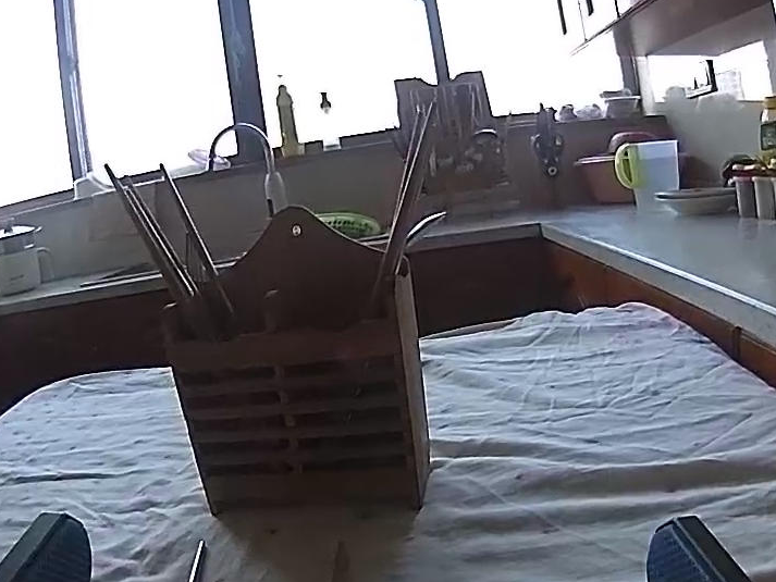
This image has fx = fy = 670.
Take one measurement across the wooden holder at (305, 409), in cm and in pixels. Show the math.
Actual span: about 18.7 cm
Edge pixels: (278, 216), (310, 504)
Span in pixels = sqrt((310 - 278)^2 + (504 - 216)^2) = 290 px
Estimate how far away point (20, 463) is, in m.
0.546
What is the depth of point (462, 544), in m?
0.341
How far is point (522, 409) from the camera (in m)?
0.514
